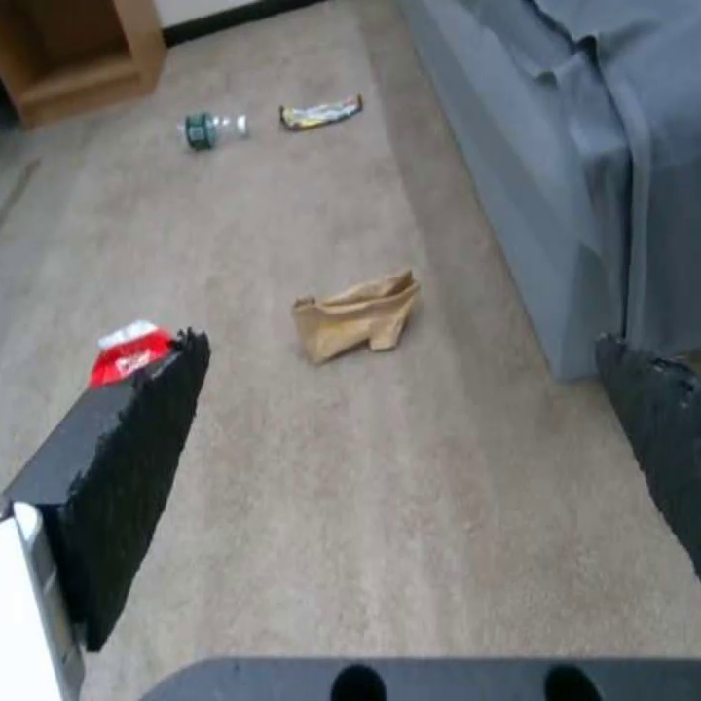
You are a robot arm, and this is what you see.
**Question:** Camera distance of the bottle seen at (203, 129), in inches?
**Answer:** about 44.9 in

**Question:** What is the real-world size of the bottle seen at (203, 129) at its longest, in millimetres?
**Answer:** about 157 mm

